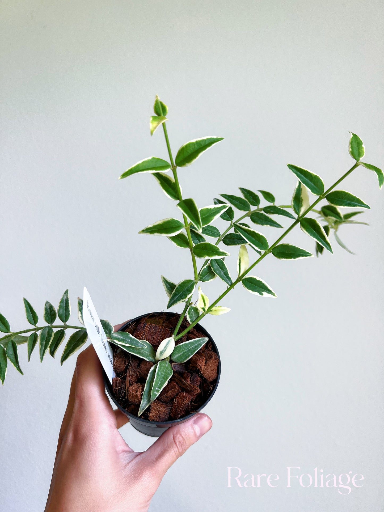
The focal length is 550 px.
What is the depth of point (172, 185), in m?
0.370
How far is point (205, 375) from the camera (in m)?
0.466
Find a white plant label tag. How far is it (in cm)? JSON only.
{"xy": [97, 335], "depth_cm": 40.9}
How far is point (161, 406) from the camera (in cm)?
45.3
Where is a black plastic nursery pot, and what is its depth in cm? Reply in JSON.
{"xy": [164, 425], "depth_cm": 45.4}
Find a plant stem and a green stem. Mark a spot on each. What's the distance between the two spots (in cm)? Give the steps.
Plant stem: pixel (268, 251), depth: about 41.4 cm
Green stem: pixel (185, 218), depth: about 39.1 cm
Difference in the image plane: about 6.6 cm
Depth difference = 41.4 - 39.1 = 2.3 cm
Straight-line distance = sqrt(difference in the image plane^2 + depth difference^2) = sqrt(6.6^2 + 2.3^2) = 7.0 cm
